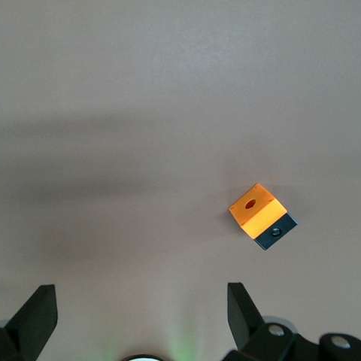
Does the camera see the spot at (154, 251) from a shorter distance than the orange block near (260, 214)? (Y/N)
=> N
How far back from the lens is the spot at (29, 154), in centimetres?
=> 46.5cm
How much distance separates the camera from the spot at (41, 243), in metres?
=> 0.519m
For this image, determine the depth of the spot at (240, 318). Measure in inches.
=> 4.9in
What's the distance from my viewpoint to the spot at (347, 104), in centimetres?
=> 50.2cm
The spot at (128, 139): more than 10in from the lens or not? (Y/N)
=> Y
